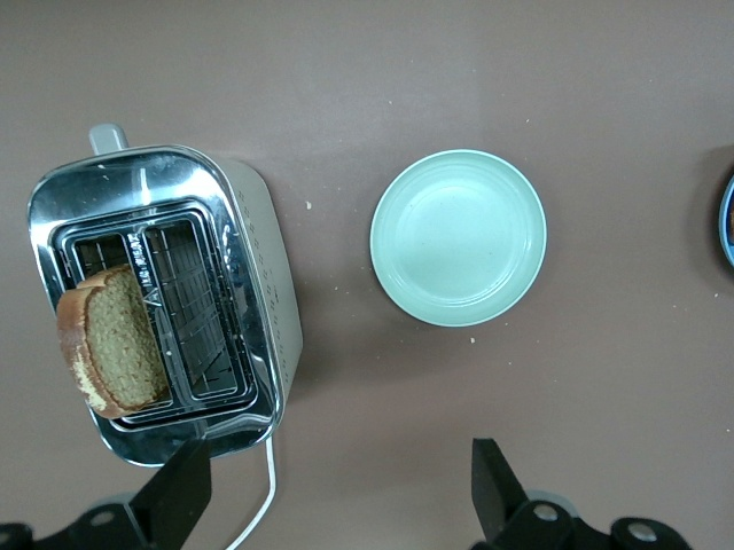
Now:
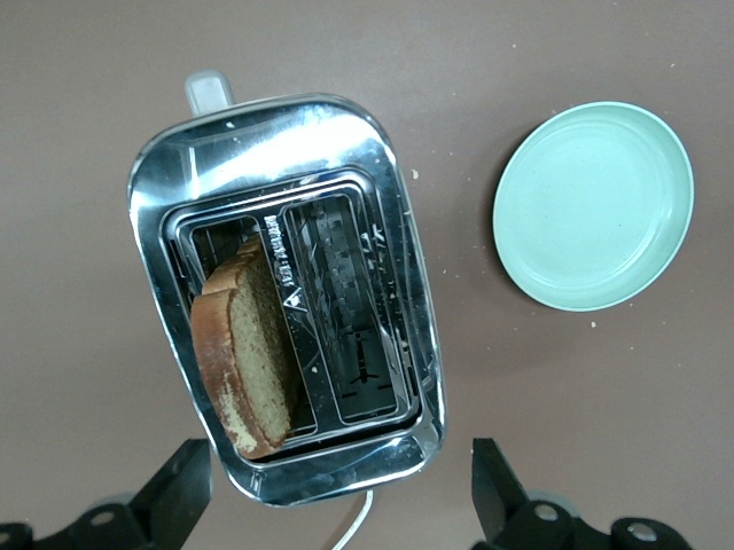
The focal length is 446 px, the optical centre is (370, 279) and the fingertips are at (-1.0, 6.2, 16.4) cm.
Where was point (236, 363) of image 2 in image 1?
[88, 339]
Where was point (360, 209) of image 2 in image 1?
[200, 230]
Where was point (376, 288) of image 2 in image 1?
[215, 291]
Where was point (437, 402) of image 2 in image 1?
[271, 386]
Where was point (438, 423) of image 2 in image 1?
[272, 403]
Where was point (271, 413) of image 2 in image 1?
[127, 383]
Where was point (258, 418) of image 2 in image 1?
[107, 383]
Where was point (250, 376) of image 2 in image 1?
[105, 352]
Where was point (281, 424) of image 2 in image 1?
[140, 395]
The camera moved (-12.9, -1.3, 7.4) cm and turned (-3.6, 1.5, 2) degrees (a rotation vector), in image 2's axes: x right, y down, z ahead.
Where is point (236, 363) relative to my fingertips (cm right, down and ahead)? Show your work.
Same point in image 1: (88, 339)
Lens distortion: small
With the camera's turn undone = (88, 339) rotated by (3.6, -1.5, -2) degrees = (75, 322)
Disparity in x = 75 - 236 = -161 px
Pixels from centre = 75 - 370 = -295 px
Depth = (focal length * move right - pixels from centre * move ahead) / disparity = (446 * (-12.9) - (-295) * 7.4) / (-161) = (-5753.4 - (-2183)) / (-161) = -3570.4 / (-161) = 22.2 cm
Right of the camera = (x - centre x) * depth / focal length = (236 - 370) * 22.2 / 446 = -6.7 cm
Down from the camera = (y - centre y) * depth / focal length = (363 - 279) * 22.2 / 446 = 4.2 cm
Offset = (right, down, depth) - fingertips = (-6.7, 4.2, 22.2) - (-1.0, 6.2, 16.4) = (-5.7, -2.0, 5.8) cm
Would the fingertips close on that exact spot? no
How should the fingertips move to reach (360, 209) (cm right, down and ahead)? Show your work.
Same point in image 1: (200, 230)
Lens distortion: small
With the camera's turn undone = (200, 230) rotated by (3.6, -1.5, -2) degrees = (183, 207)
Disparity in x = 183 - 360 = -177 px
Pixels from centre = 183 - 370 = -187 px
Depth = (focal length * move right - pixels from centre * move ahead) / disparity = (446 * (-12.9) - (-187) * 7.4) / (-177) = (-5753.4 - (-1383.8)) / (-177) = -4369.6 / (-177) = 24.7 cm
Right of the camera = (x - centre x) * depth / focal length = (360 - 370) * 24.7 / 446 = -0.6 cm
Down from the camera = (y - centre y) * depth / focal length = (209 - 279) * 24.7 / 446 = -3.9 cm
Offset = (right, down, depth) - fingertips = (-0.6, -3.9, 24.7) - (-1.0, 6.2, 16.4) = (0.4, -10.1, 8.3) cm
Would the fingertips close on that exact spot? no
